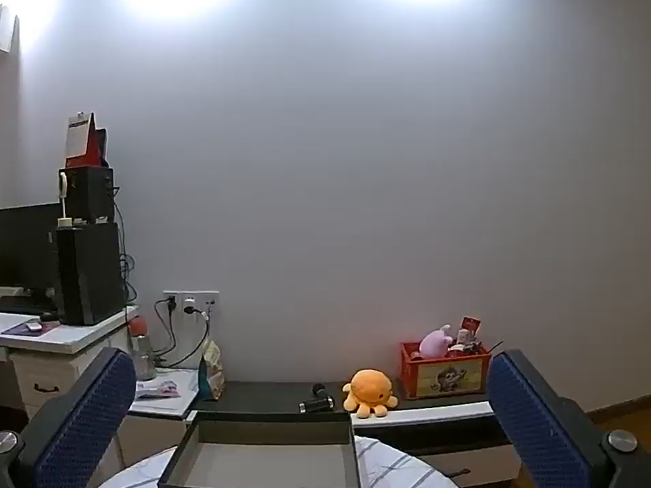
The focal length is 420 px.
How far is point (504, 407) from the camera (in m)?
0.10
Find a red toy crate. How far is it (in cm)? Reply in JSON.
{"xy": [444, 370], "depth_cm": 142.3}
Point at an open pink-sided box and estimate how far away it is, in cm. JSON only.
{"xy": [262, 469], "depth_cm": 59.4}
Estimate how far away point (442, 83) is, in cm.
156.6
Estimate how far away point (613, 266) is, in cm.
157.0
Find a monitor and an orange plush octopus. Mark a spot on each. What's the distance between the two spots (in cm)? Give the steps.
Monitor: at (20, 254), depth ≈ 151.8 cm
Orange plush octopus: at (370, 392), depth ≈ 135.7 cm
Offset in the image plane ≈ 152.3 cm
Depth offset = 151.8 - 135.7 = 16.1 cm
Total distance = sqrt(offset in the image plane^2 + depth offset^2) = sqrt(152.3^2 + 16.1^2) = 153.1 cm
